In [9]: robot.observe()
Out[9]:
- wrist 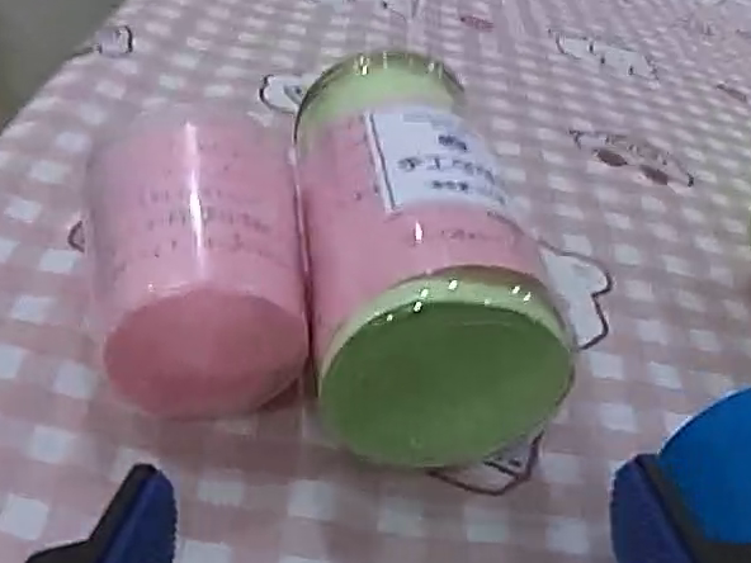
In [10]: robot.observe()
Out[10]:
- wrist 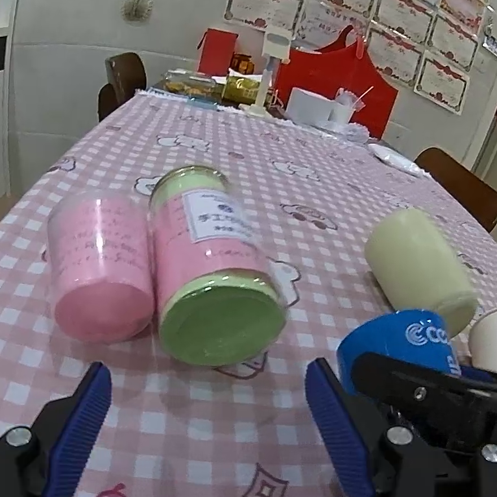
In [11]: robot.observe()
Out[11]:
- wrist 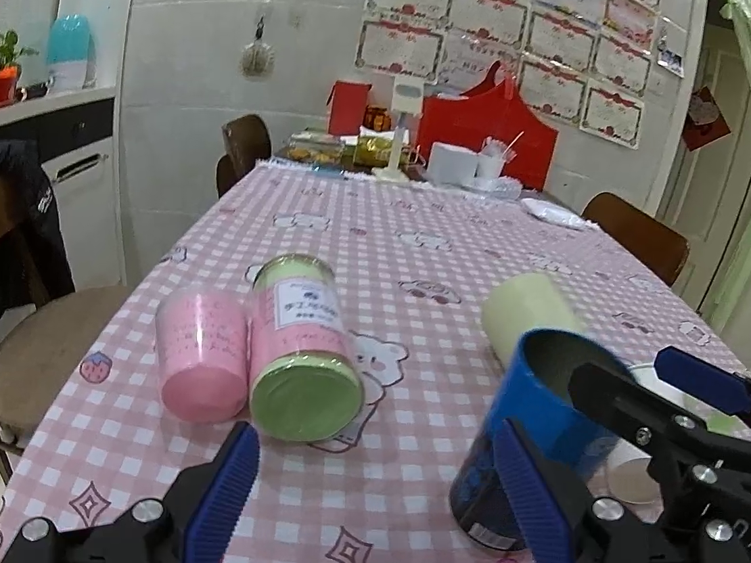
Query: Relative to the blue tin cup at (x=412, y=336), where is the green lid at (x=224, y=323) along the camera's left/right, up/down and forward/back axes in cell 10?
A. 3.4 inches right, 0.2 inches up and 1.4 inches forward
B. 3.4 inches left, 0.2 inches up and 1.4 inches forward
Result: B. 3.4 inches left, 0.2 inches up and 1.4 inches forward
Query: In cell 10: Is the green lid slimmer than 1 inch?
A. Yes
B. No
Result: B. No
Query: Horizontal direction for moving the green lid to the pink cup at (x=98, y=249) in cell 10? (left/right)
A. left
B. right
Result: A. left
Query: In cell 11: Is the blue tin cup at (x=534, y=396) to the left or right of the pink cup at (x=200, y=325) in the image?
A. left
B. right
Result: B. right
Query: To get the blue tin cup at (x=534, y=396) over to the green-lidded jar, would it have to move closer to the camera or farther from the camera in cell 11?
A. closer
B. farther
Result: B. farther
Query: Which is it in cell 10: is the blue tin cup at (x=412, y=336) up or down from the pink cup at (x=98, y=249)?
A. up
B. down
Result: B. down
